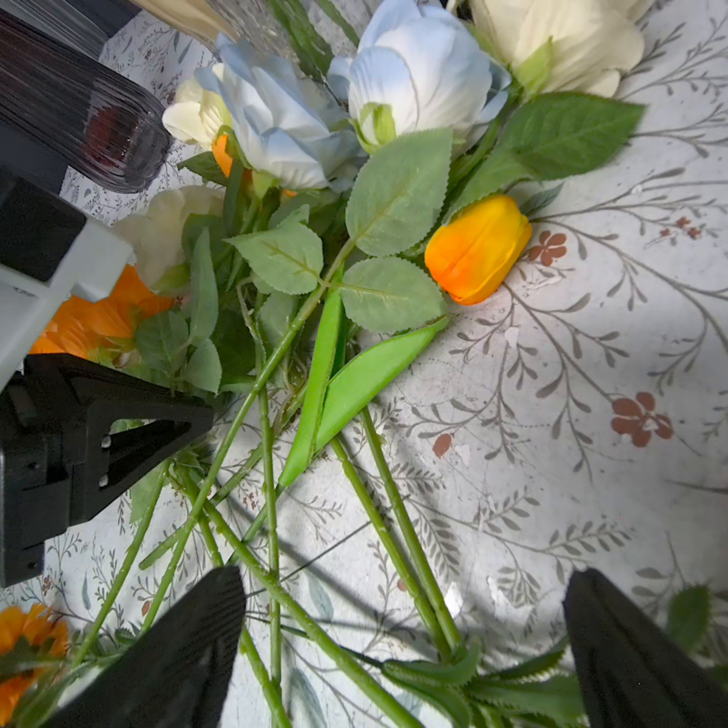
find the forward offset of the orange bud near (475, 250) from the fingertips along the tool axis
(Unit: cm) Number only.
10.4
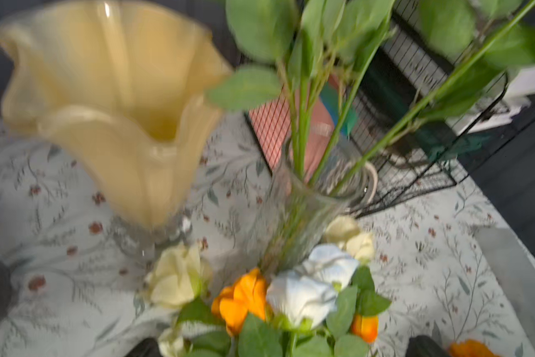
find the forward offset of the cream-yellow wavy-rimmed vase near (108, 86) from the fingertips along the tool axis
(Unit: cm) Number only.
18.4
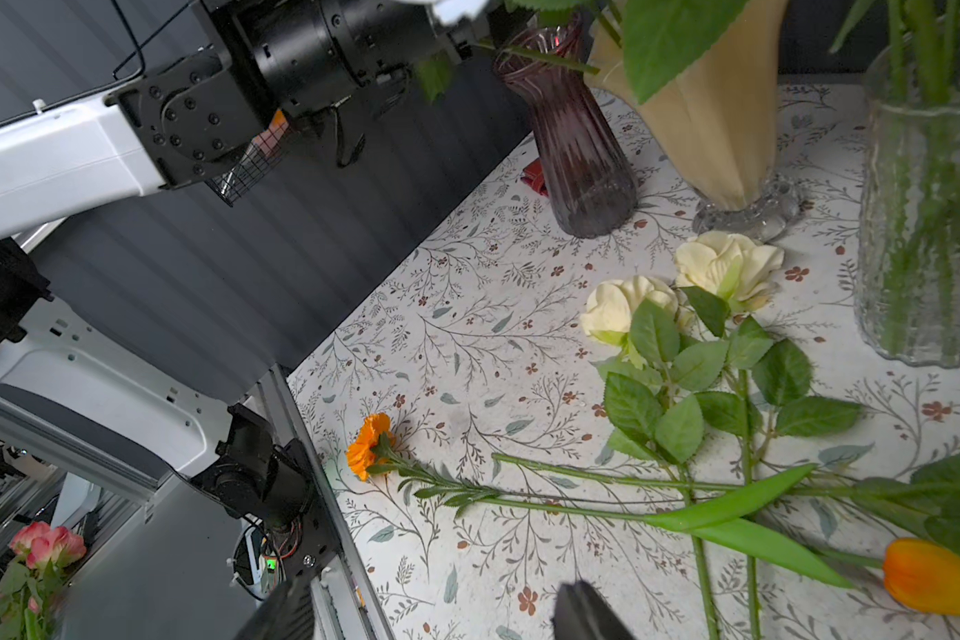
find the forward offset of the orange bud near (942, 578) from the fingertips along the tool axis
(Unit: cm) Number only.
10.3
